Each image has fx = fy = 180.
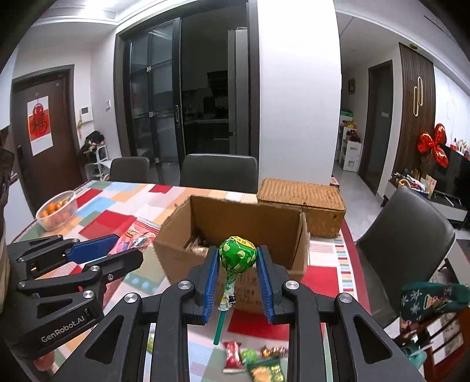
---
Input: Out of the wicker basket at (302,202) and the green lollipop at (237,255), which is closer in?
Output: The green lollipop.
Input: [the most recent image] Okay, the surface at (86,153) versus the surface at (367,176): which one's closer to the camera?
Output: The surface at (86,153).
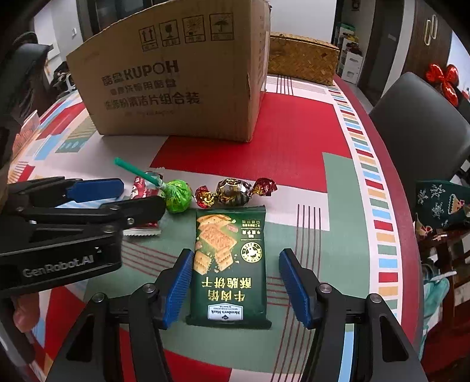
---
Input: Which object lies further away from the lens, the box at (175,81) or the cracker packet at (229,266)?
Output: The box.
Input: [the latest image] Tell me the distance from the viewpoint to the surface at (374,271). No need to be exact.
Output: About 0.1 m.
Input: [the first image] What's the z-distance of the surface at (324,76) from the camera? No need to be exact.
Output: About 1.0 m.
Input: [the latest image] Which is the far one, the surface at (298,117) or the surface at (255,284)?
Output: The surface at (298,117).
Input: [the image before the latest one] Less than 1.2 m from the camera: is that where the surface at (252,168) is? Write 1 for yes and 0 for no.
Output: 1
